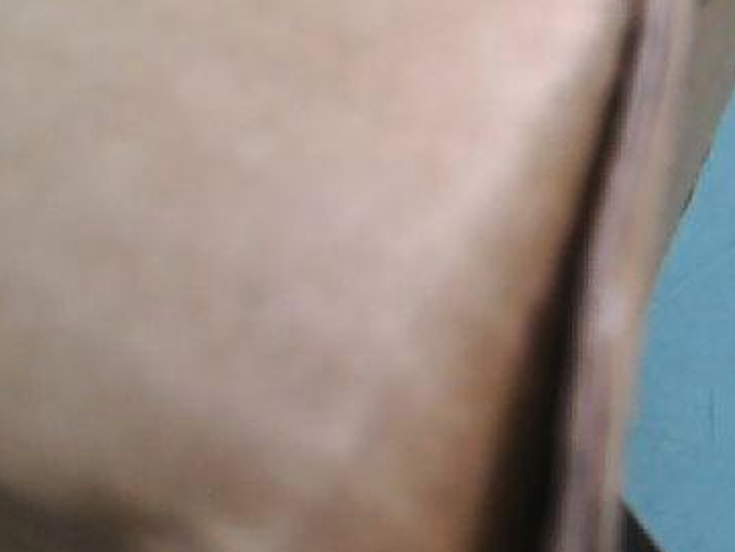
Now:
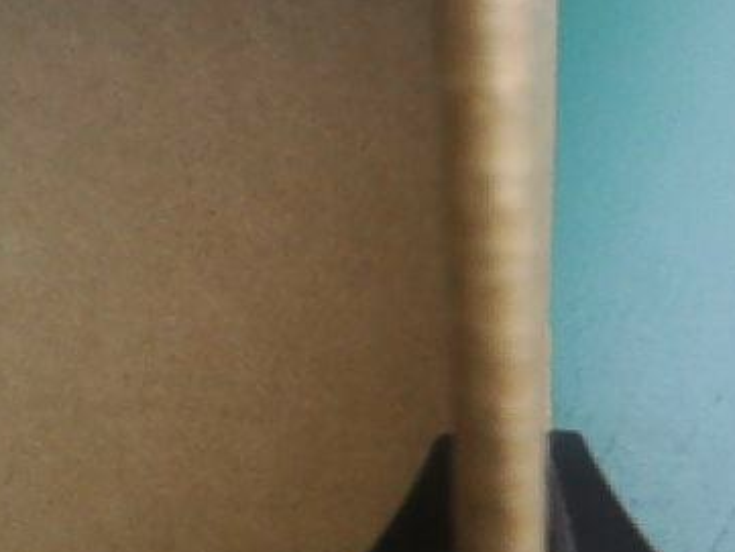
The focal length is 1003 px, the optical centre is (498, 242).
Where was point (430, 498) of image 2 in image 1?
on the gripper
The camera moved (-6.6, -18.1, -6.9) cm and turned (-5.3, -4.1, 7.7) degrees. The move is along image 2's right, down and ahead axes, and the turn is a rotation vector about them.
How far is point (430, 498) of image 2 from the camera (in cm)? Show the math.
In image 1: it moves with the camera, so can't triangulate
Depth by eye ≈ 10.0 cm
